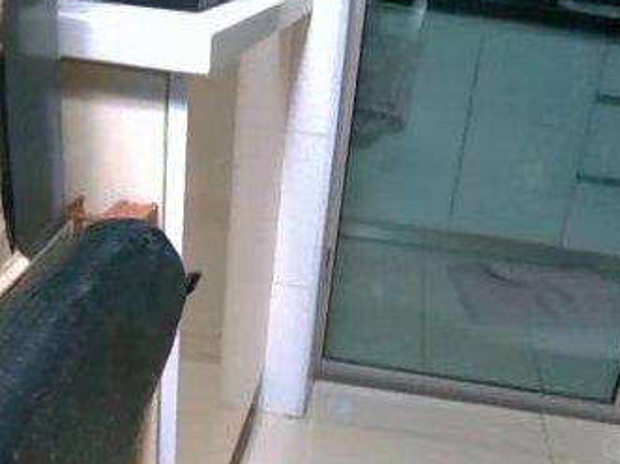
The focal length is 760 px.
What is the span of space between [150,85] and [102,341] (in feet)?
1.922

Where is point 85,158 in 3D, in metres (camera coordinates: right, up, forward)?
(-0.193, 0.065, 0.663)

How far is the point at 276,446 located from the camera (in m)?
1.211

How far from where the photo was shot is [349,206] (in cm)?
126.9

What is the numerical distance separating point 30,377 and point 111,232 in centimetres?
2.8

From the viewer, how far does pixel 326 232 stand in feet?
3.895

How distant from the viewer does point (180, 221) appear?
0.682 meters

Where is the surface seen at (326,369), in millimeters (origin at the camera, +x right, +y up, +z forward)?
(31, -244, 1367)

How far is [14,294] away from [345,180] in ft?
3.840

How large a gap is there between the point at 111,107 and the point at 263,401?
75.6cm

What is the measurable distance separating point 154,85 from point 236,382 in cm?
52.9

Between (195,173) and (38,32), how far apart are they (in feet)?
0.807

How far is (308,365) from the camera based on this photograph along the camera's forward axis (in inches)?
49.33

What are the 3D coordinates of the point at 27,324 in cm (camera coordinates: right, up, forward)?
(-2.6, -0.8, 7.1)

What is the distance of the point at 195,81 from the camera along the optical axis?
2.132ft

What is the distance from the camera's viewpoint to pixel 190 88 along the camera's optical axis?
0.637 m

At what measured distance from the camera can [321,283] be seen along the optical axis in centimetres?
121.6

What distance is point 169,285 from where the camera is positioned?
10.2cm
